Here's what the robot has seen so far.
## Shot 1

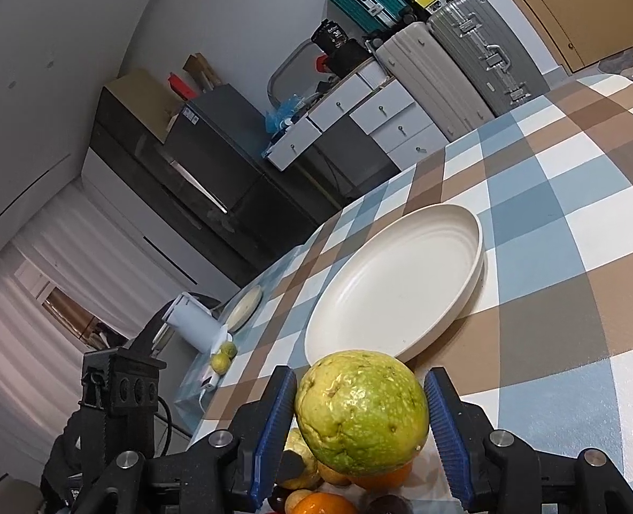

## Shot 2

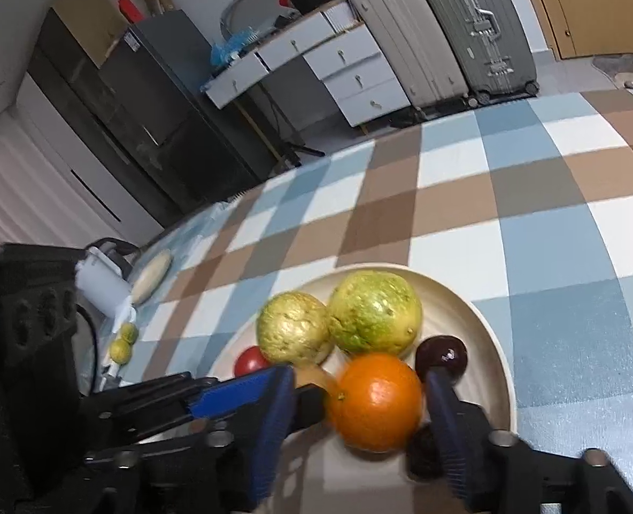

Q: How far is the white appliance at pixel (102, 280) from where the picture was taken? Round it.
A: 1.0 metres
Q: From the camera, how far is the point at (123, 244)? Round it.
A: 1.8 metres
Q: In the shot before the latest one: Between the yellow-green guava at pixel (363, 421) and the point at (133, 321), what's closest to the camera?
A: The yellow-green guava at pixel (363, 421)
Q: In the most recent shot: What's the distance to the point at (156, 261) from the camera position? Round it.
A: 1.0 metres
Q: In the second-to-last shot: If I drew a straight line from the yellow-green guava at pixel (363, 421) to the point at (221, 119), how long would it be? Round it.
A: 2.4 metres
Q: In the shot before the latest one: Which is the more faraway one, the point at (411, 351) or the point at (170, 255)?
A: The point at (170, 255)
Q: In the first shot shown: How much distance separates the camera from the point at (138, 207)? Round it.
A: 3.0 metres
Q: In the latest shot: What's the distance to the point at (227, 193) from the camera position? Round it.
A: 2.3 metres
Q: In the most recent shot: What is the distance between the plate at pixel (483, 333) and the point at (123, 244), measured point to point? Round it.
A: 2.1 metres
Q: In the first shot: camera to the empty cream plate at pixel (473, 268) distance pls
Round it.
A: 0.2 metres
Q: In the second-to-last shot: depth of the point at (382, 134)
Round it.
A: 1.8 metres
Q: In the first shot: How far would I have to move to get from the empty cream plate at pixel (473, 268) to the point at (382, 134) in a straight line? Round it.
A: 1.7 metres
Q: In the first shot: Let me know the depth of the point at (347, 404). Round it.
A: 0.1 metres
